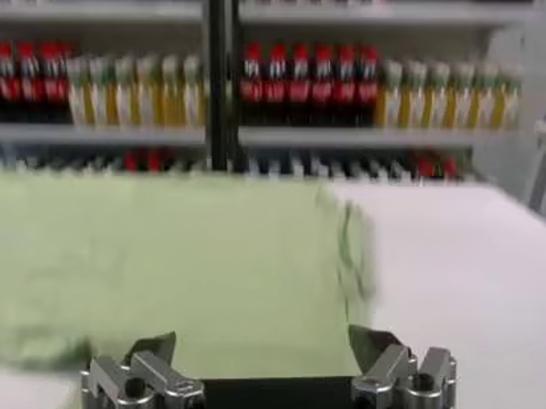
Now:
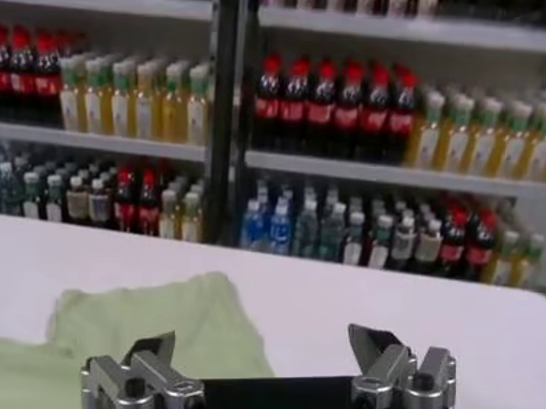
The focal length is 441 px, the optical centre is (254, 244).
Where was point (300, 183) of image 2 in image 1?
[285, 155]
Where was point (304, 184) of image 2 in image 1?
[289, 155]
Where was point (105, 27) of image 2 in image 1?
[96, 33]
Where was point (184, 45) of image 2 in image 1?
[170, 44]
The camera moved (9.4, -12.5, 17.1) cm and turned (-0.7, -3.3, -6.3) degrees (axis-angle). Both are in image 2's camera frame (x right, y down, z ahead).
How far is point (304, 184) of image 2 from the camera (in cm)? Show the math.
Same point in image 1: (289, 155)
Lens distortion: small
Without the rotation = (289, 155) rotated by (0.7, 3.3, 6.3) degrees = (325, 155)
Disparity in y = 155 - 184 = -29 px
Pixels from centre = 155 - 244 = -89 px
Depth = (focal length * move down - pixels from centre * move ahead) / disparity = (441 * (-12.5) - (-89) * 17.1) / (-29) = (-5512.5 - (-1521.9)) / (-29) = -3990.6 / (-29) = 137.6 cm
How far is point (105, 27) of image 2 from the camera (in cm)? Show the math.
Same point in image 1: (96, 33)
Lens distortion: small
Without the rotation = (96, 33) rotated by (0.7, 3.3, 6.3) degrees = (147, 16)
Disparity in x = 147 - 105 = 42 px
Pixels from centre = 147 - 254 = -107 px
Depth = (focal length * move right - pixels from centre * move ahead) / disparity = (441 * 9.4 - (-107) * 17.1) / 42 = (4145.4 - (-1829.7)) / 42 = 5975.1 / 42 = 142.3 cm
